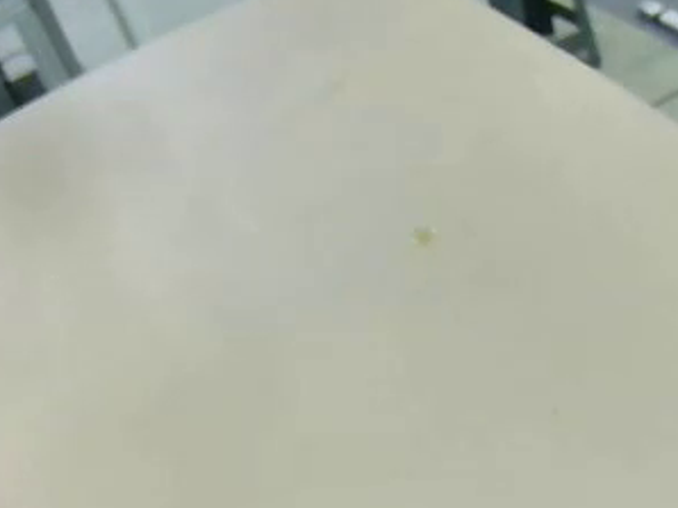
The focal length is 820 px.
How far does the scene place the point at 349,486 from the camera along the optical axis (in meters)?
0.41

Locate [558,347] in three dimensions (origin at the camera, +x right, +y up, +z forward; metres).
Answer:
(0.118, -0.049, 0.432)

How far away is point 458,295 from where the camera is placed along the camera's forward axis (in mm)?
486

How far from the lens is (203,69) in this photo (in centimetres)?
84.9

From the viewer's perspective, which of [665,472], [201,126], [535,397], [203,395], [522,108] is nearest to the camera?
[665,472]

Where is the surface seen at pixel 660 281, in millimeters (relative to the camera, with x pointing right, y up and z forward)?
(182, -12, 447)

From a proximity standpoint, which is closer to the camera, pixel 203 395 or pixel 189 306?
pixel 203 395

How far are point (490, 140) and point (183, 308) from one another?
0.25 metres

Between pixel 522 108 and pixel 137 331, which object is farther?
pixel 522 108

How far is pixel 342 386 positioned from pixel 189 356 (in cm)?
11.3

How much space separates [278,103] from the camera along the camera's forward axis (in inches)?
29.11

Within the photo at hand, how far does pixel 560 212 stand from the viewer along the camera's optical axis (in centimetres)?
51.4

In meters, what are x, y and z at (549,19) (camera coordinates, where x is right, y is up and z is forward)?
(0.636, 0.733, 2.440)

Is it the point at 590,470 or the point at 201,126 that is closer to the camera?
the point at 590,470

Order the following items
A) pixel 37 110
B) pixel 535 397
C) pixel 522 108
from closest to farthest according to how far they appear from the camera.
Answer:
pixel 535 397 < pixel 522 108 < pixel 37 110

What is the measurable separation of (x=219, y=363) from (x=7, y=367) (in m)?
0.18

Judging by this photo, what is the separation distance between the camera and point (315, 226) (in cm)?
58.0

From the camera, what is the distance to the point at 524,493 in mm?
371

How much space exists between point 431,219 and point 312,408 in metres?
0.16

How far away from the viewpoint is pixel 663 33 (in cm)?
242.5

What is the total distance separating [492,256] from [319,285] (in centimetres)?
11.1

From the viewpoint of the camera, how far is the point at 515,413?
16.06 inches

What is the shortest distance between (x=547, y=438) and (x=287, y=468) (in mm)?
136
